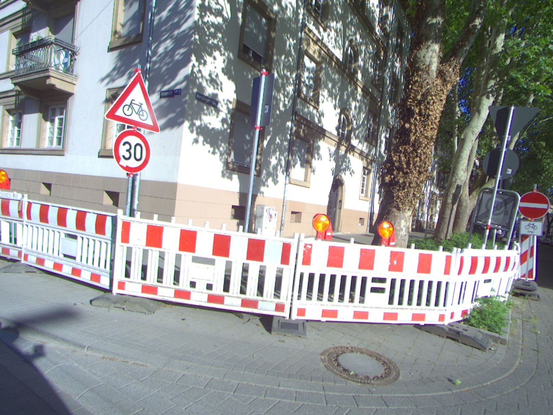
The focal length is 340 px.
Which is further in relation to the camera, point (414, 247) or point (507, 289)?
point (414, 247)

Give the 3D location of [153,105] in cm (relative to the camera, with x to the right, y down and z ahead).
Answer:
(-179, -145, 519)

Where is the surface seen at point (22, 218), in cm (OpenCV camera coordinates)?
(-377, 16, 533)

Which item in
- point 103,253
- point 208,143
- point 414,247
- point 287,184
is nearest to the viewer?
point 103,253

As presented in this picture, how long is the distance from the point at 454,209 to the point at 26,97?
16.7 metres

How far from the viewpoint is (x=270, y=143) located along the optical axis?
39.0 ft

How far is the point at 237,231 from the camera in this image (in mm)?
10862

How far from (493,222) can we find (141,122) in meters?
6.41

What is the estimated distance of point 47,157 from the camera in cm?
1311

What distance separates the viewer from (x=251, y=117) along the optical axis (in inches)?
177

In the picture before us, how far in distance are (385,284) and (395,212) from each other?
5.51 ft

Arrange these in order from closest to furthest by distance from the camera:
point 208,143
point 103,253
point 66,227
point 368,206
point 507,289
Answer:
1. point 66,227
2. point 507,289
3. point 103,253
4. point 208,143
5. point 368,206

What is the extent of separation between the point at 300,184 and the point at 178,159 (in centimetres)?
576

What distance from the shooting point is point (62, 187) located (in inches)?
485

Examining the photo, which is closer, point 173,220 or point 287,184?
point 173,220

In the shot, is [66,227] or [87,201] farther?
[87,201]

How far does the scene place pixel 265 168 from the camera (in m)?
11.8

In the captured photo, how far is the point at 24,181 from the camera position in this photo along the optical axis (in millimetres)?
14086

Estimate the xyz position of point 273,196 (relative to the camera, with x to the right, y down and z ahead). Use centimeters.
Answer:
(-11, -38, 1223)

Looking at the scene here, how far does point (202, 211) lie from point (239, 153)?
7.74 feet

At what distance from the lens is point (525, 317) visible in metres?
5.49

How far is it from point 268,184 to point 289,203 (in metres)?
1.56

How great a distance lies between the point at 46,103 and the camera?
44.0 feet
